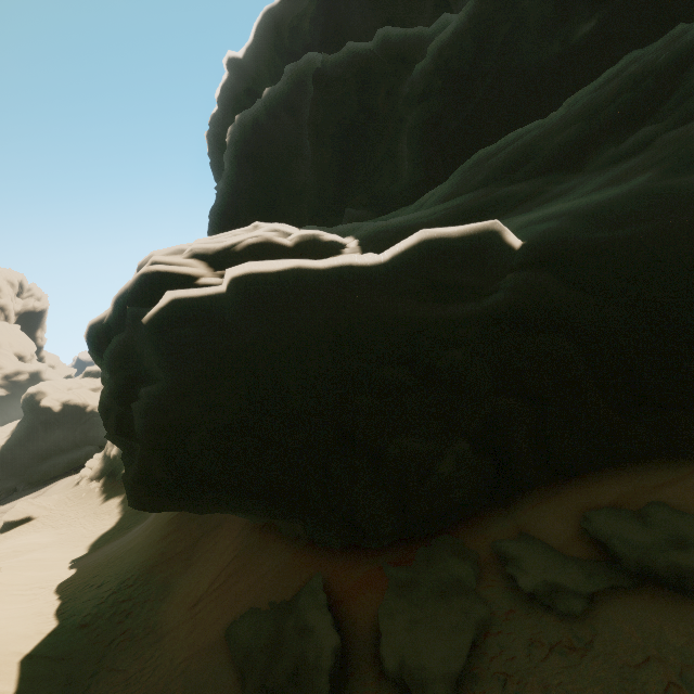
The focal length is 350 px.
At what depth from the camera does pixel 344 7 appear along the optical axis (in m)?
35.4

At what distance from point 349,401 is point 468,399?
9.37 ft

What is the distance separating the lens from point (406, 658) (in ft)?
22.4

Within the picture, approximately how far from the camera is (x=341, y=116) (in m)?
22.0

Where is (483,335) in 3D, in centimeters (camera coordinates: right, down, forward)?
(289, -24, 738)

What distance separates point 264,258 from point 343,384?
4429 millimetres

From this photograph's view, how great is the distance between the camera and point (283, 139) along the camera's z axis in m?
24.4

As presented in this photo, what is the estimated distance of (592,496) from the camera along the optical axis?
26.7 ft

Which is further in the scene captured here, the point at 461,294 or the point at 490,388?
the point at 490,388

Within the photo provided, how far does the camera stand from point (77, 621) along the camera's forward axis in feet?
40.2

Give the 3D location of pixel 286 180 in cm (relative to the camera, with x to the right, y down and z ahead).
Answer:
(-439, -1214, 2531)

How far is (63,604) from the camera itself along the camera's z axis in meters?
13.4

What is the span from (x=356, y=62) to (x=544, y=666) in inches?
1152

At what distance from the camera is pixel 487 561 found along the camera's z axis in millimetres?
8266

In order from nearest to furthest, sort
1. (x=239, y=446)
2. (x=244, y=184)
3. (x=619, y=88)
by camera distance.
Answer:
(x=239, y=446), (x=619, y=88), (x=244, y=184)

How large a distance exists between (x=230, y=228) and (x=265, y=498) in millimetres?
22237

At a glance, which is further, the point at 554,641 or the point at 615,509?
the point at 615,509

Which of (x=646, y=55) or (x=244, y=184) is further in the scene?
(x=244, y=184)

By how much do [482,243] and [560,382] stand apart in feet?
14.5

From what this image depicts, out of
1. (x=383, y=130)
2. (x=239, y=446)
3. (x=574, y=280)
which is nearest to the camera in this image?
(x=574, y=280)

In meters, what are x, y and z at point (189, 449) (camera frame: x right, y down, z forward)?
(-3.60, 2.34, 7.91)

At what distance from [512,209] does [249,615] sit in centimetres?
1252

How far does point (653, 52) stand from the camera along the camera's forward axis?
10.3 m
